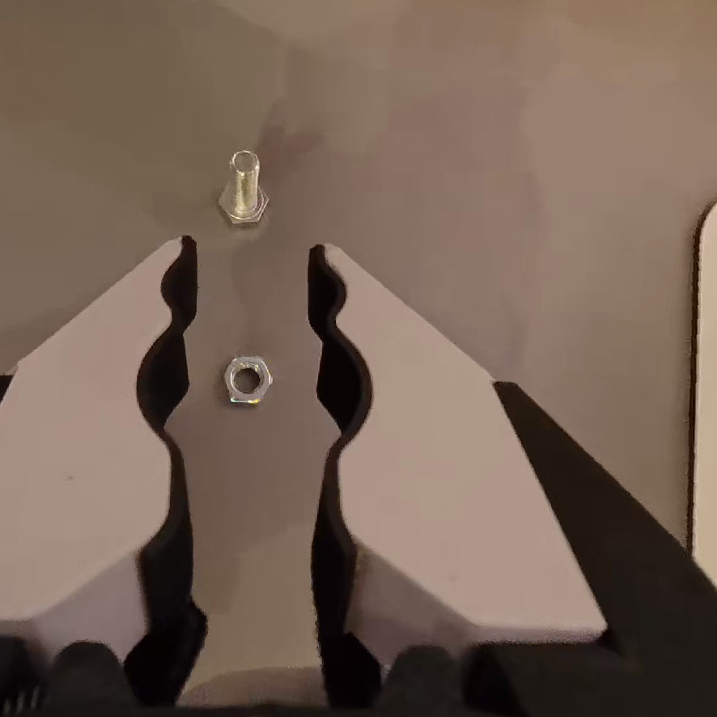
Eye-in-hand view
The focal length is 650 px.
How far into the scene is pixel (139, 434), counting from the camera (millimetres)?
Looks like 81 millimetres.
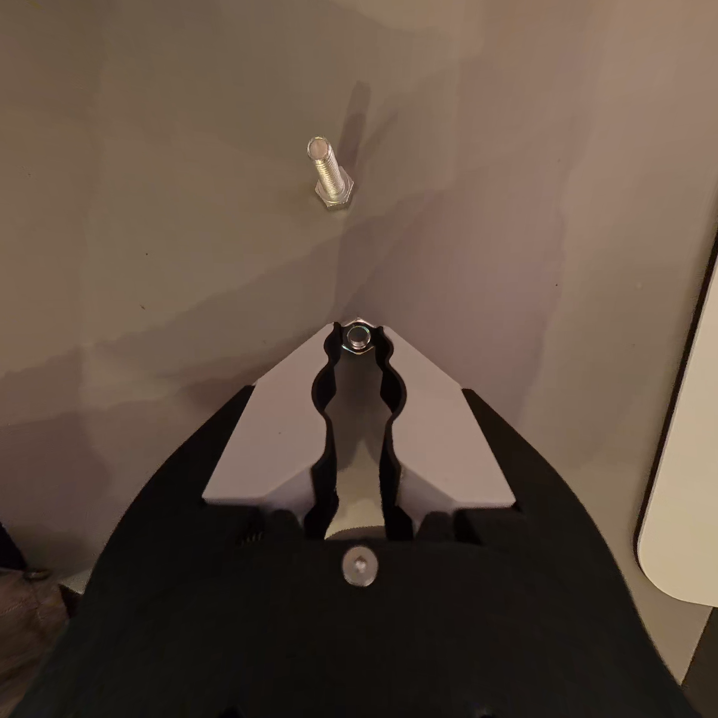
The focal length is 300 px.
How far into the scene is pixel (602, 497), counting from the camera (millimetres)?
Looks like 154 millimetres.
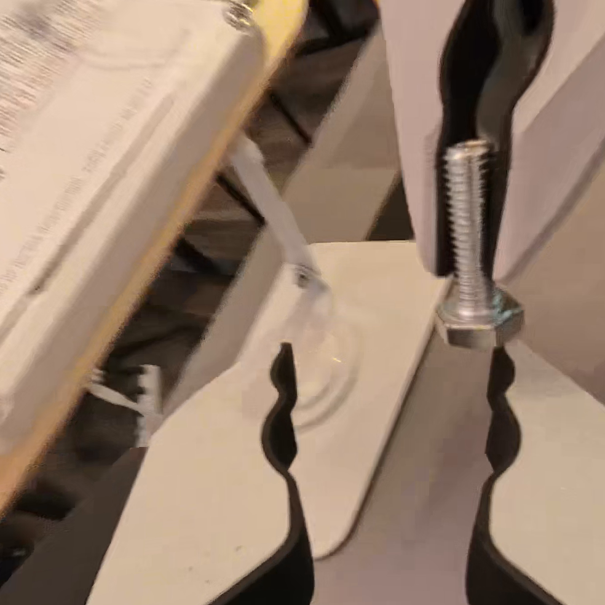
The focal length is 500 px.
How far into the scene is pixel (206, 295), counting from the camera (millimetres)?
Looks like 2069 millimetres.
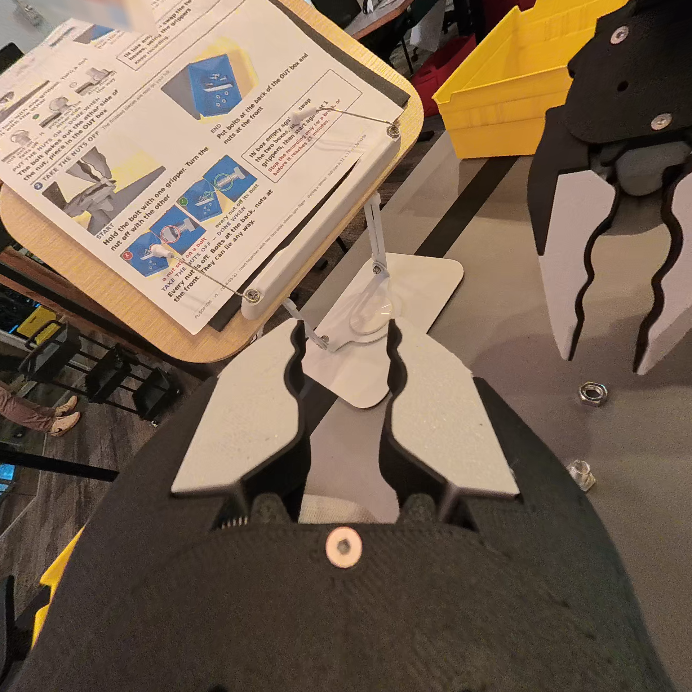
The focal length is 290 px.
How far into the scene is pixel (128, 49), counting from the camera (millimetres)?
Looks like 263 millimetres.
